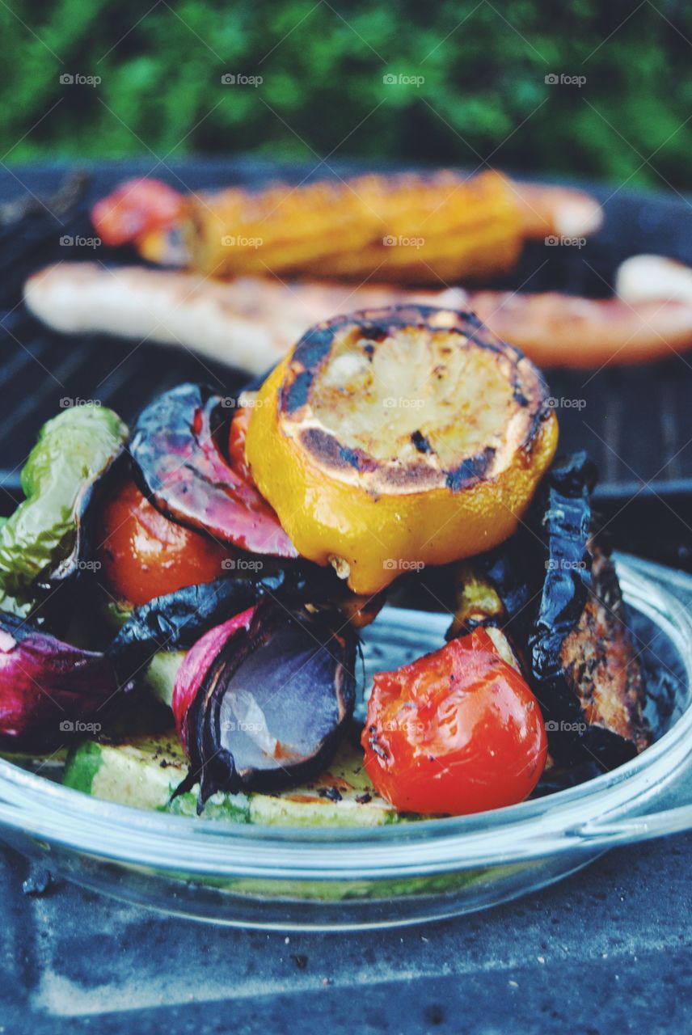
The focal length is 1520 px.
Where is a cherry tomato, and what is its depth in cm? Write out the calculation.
Pixel: (454, 732)
Edge pixels: (365, 754), (539, 711)
Apparent size = sqrt((539 - 365)^2 + (754 - 711)^2) = 179 px
True size ≈ 3.8 cm
Distance = focal length * true size / apparent size = 1520 * 3.8 / 179 = 32.3 cm
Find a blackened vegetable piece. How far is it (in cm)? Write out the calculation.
Pixel: (584, 632)
Edge pixels: (562, 462), (605, 766)
Apparent size = sqrt((605 - 562)^2 + (766 - 462)^2) = 307 px
True size ≈ 6.9 cm
Distance = focal length * true size / apparent size = 1520 * 6.9 / 307 = 34.2 cm
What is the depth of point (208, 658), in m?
0.33
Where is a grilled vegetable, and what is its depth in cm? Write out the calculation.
Pixel: (284, 808)
Edge pixels: (66, 767), (404, 817)
Apparent size = sqrt((404 - 66)^2 + (817 - 767)^2) = 342 px
True size ≈ 7.4 cm
Distance = focal length * true size / apparent size = 1520 * 7.4 / 342 = 32.9 cm
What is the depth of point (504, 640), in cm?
34.0
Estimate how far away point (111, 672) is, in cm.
33.6
